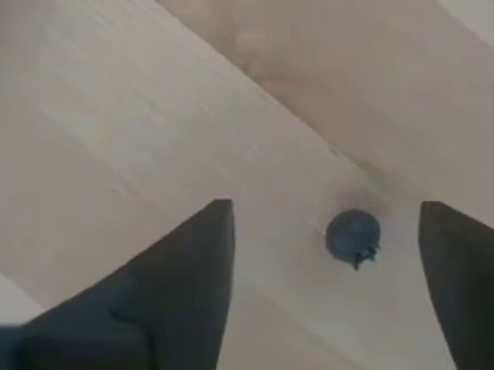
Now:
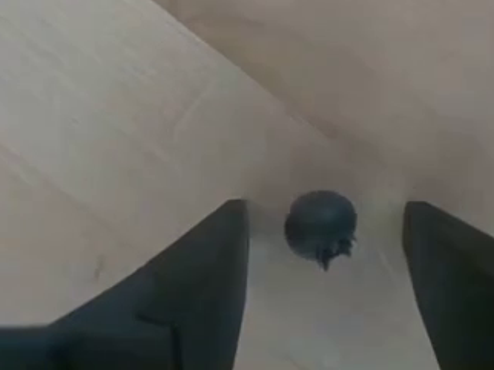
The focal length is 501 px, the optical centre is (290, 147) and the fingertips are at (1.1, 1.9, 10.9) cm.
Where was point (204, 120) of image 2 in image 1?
[267, 154]
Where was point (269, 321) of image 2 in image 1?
[306, 315]
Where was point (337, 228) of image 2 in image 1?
[366, 238]
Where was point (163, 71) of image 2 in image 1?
[237, 115]
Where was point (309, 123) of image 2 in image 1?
[346, 158]
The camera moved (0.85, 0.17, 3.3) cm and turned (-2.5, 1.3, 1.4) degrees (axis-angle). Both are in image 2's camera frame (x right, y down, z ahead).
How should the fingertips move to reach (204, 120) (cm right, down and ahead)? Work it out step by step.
Same point in image 1: (267, 154)
Lens distortion: small
Without the rotation = (267, 154) rotated by (2.5, -1.3, -1.4) degrees = (255, 133)
Parallax in x = 255 - 204 = 51 px
Pixels from centre = 255 - 290 = -35 px
Depth = (focal length * move right - pixels from centre * move ahead) / parallax = (501 * 0.85 - (-35) * 3.3) / 51 = (425.85 - (-115.5)) / 51 = 541.35 / 51 = 10.6 cm
Right of the camera = (x - centre x) * depth / focal length = (204 - 290) * 10.6 / 501 = -1.8 cm
Down from the camera = (y - centre y) * depth / focal length = (120 - 147) * 10.6 / 501 = -0.6 cm
From the fingertips = (right, down, depth) - fingertips = (-1.8, -0.6, 10.6) - (1.1, 1.9, 10.9) = (-2.9, -2.5, -0.3) cm
Between the fingers? no
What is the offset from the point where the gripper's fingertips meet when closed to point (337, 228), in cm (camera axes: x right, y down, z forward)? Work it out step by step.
Same point in image 1: (366, 238)
Lens distortion: small
Without the rotation = (366, 238) rotated by (2.5, -1.3, -1.4) degrees = (356, 214)
Parallax in x = 356 - 337 = 19 px
Pixels from centre = 356 - 290 = 66 px
Depth = (focal length * move right - pixels from centre * move ahead) / parallax = (501 * 0.85 - 66 * 3.3) / 19 = (425.85 - 217.8) / 19 = 208.05 / 19 = 11.0 cm
Right of the camera = (x - centre x) * depth / focal length = (337 - 290) * 11.0 / 501 = 1.0 cm
Down from the camera = (y - centre y) * depth / focal length = (228 - 147) * 11.0 / 501 = 1.8 cm
From the fingertips = (right, down, depth) - fingertips = (1.0, 1.8, 11.0) - (1.1, 1.9, 10.9) = (-0.1, -0.1, 0.1) cm
Between the fingers? yes
